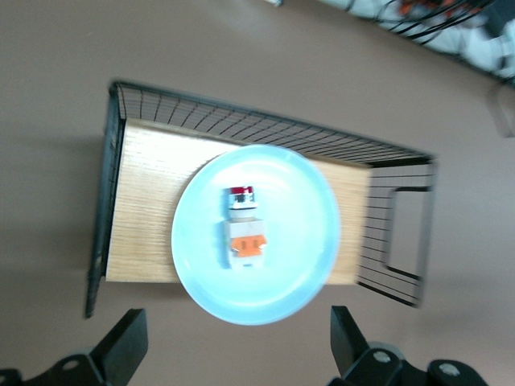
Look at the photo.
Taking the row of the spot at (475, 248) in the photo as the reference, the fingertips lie below it.
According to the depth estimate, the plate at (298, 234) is 36.2 cm from the camera.
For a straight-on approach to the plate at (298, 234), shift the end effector 5.5 cm right and 0.1 cm up.
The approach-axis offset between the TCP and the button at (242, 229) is 14.7 cm.
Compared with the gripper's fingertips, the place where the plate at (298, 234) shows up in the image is higher.
